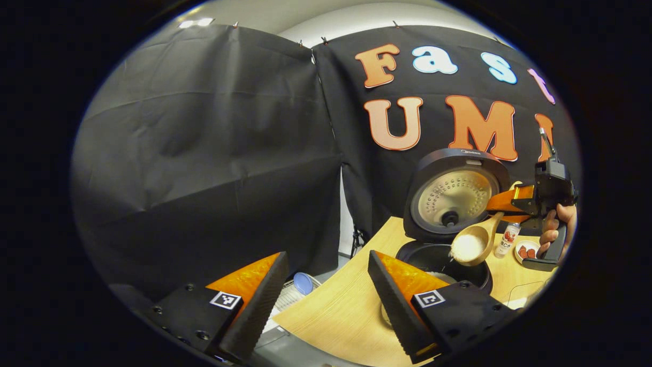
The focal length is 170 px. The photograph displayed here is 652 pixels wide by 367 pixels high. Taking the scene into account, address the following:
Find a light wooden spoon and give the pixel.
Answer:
[474, 242]

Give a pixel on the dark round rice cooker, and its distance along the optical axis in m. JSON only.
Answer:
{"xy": [441, 259], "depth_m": 0.329}

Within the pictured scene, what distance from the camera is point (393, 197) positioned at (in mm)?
991

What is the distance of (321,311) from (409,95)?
107.1 cm

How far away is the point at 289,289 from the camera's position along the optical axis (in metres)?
1.129

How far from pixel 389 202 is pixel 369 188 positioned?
0.668 feet

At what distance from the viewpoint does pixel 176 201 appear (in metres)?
0.378

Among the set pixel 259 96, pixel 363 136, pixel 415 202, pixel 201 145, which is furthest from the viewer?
pixel 363 136

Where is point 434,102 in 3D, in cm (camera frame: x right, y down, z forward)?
(53.3, -44.8, 62.0)

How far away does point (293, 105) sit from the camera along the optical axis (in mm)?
817

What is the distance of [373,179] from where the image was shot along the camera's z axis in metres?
1.109

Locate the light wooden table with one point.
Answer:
[345, 317]

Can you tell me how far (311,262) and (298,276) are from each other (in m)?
0.175

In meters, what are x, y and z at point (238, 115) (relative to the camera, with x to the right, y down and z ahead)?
(-0.343, -0.305, 0.560)

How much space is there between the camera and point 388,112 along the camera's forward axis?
0.837 meters

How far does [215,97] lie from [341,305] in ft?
2.854

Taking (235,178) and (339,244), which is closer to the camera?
(235,178)

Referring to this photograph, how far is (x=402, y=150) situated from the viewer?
33.31 inches

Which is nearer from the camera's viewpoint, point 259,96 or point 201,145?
point 201,145

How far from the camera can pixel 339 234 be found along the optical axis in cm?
134.3
